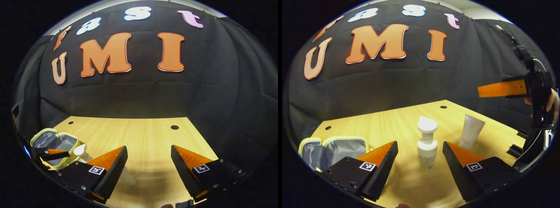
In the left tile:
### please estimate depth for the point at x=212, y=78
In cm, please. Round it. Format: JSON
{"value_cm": 45}

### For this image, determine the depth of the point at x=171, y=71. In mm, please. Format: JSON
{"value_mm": 488}

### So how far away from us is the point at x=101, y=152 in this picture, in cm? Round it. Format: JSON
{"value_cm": 36}

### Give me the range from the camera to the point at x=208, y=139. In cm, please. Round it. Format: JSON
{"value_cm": 53}

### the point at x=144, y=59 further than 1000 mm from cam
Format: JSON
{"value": false}

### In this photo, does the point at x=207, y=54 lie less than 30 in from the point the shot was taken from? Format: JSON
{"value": true}

